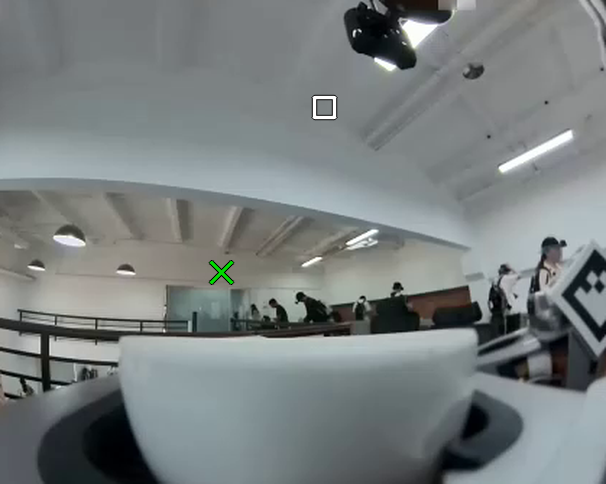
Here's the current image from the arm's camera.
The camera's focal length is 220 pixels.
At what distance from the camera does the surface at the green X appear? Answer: 5.77 m
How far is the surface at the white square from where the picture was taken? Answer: 2.69 m
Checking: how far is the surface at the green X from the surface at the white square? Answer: 4.78 m
